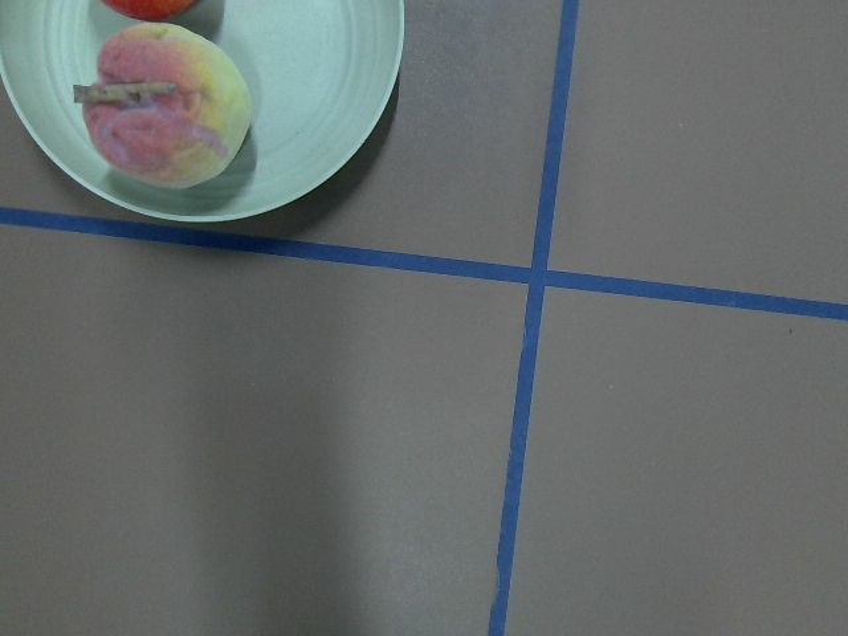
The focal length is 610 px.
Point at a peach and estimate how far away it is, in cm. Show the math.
Location: (166, 109)
Endpoints: (121, 172), (209, 41)
Apparent size = √((209 - 121)² + (172 - 41)²) = 158 px
Physical size ≈ 7.9 cm
Distance from the camera = focal length × physical size / apparent size = 610 × 7.9 / 158 = 30.5 cm
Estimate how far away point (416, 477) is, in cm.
38.5
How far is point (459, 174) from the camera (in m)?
0.382
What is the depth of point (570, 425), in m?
0.390
